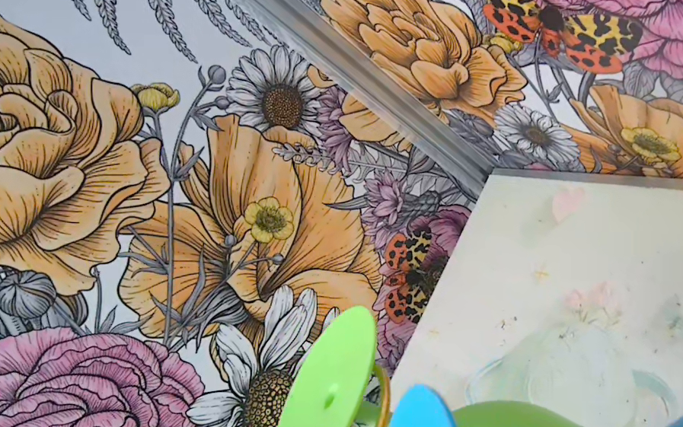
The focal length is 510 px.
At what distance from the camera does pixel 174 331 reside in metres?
0.72

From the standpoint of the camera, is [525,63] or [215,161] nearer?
[525,63]

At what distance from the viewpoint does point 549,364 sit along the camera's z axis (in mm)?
514

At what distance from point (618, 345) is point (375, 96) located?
474 millimetres

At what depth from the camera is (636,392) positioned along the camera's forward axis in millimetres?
411

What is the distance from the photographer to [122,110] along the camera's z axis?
681 millimetres

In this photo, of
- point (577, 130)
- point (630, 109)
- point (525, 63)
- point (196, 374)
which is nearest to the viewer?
point (630, 109)

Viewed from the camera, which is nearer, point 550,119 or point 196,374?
point 550,119

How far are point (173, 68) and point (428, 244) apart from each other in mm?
414

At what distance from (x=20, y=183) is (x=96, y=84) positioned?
0.13m

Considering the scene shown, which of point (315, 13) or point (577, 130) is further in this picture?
point (315, 13)

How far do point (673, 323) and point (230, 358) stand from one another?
568 mm

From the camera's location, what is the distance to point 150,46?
2.249ft

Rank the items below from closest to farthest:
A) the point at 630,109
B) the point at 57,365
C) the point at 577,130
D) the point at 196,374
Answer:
the point at 630,109, the point at 577,130, the point at 57,365, the point at 196,374

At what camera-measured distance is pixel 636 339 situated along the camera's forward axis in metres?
0.44

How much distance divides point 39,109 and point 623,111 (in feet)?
2.01

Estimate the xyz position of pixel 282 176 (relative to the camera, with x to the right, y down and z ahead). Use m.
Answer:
(-0.071, -0.043, 0.748)

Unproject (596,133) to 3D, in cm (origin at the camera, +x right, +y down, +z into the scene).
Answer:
(28.8, -8.6, 54.1)

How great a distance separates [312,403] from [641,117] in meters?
0.42

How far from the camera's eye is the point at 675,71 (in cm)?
37.9

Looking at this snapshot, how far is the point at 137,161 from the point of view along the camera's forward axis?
0.69m

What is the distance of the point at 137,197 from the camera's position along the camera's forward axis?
69.3 cm

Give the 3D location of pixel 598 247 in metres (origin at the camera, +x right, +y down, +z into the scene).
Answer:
(0.292, 0.035, 0.531)
